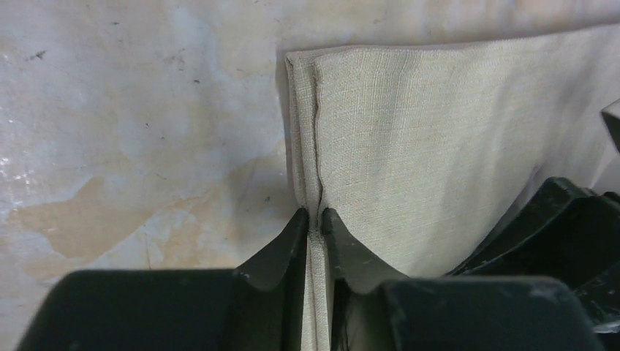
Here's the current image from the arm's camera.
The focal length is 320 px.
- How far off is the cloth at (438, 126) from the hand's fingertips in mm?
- 79 mm.
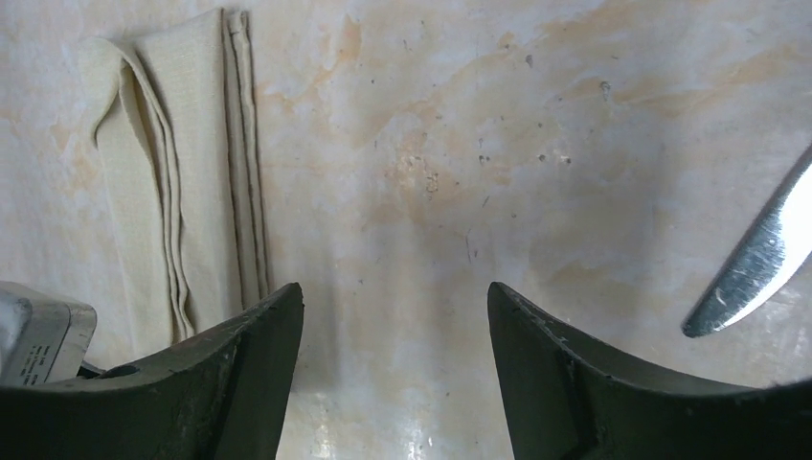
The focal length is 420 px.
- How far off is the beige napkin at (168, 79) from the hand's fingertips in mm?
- 228 mm.
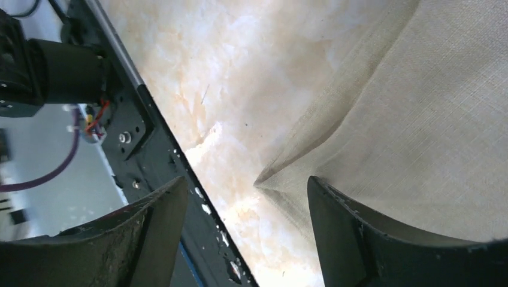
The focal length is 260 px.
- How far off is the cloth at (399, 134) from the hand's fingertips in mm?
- 88 mm.
